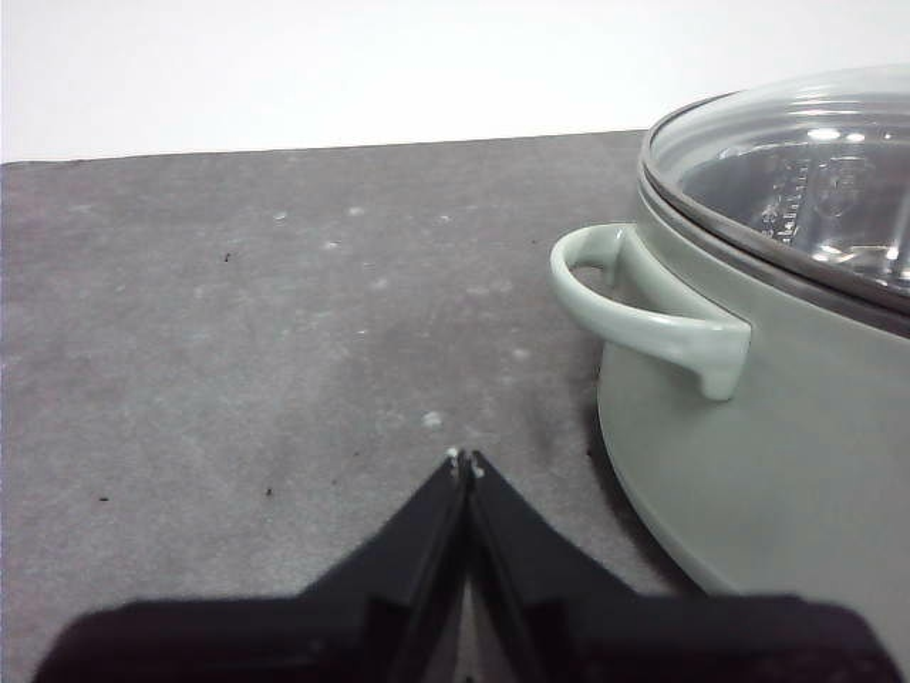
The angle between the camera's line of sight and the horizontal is 34°.
